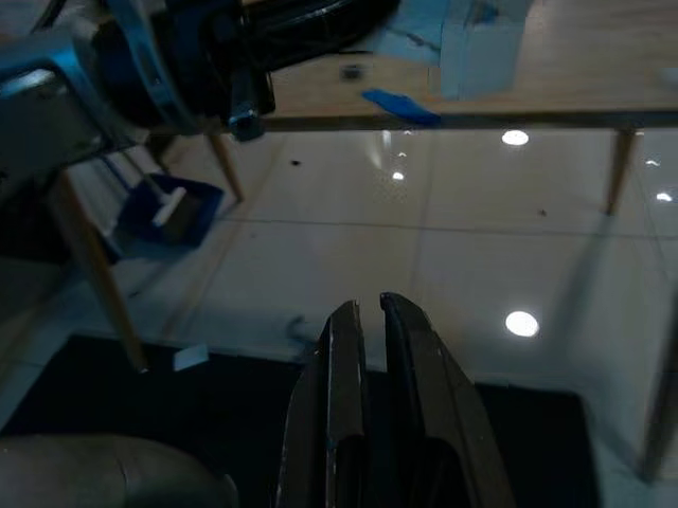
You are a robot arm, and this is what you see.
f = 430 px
the spot at pixel (196, 295) depth estimate: 41.9 inches
camera-to-spot at pixel (609, 239) distance: 37.8 inches
the spot at pixel (196, 295) to the spot at pixel (343, 376) dist: 41.5 inches
the spot at pixel (343, 376) z-depth: 3.0 inches
